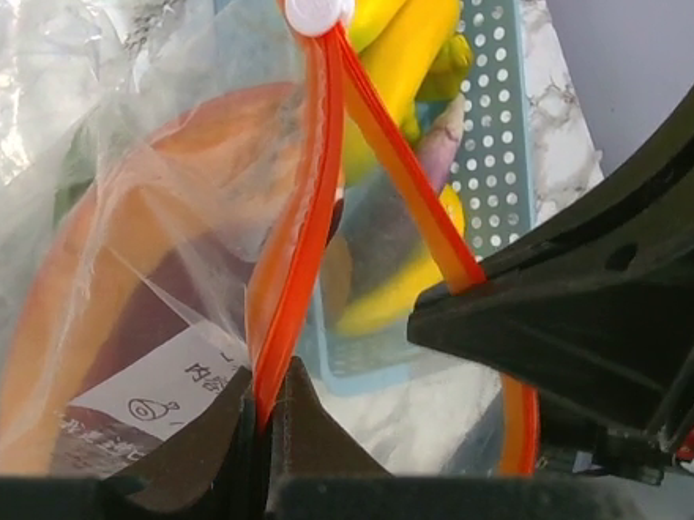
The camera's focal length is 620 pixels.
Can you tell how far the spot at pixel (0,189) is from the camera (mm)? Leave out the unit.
296
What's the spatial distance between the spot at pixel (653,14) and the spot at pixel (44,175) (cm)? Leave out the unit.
58.4
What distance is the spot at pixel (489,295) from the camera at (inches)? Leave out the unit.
7.4
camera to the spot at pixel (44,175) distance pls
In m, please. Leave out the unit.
0.310
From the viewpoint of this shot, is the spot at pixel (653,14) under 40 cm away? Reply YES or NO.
NO.
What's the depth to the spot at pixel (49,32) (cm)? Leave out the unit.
31.6
